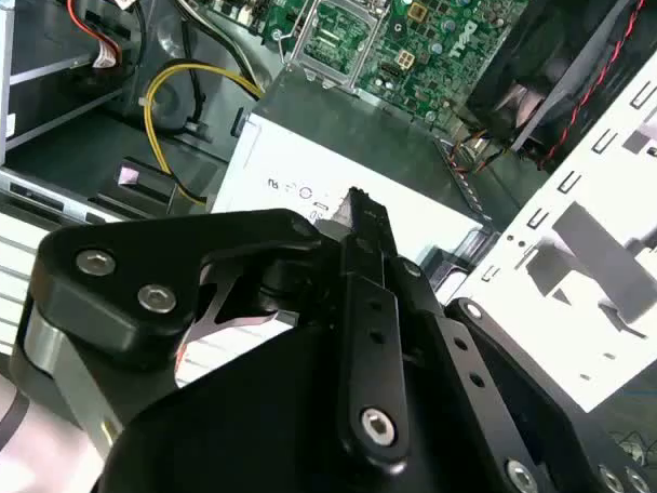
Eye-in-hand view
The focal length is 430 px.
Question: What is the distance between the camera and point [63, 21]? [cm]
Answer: Depth: 28.8 centimeters.

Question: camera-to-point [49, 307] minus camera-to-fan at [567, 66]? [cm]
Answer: Just about -11.2 centimeters.

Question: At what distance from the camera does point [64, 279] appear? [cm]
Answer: Its depth is about 7.0 centimeters.

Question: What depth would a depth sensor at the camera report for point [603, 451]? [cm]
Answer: Close to 8.4 centimeters.

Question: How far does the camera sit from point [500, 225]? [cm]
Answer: Its depth is about 23.4 centimeters.

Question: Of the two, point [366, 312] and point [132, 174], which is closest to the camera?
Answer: Point [366, 312].

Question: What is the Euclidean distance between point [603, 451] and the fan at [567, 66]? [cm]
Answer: About 16.4 centimeters, straight-line.

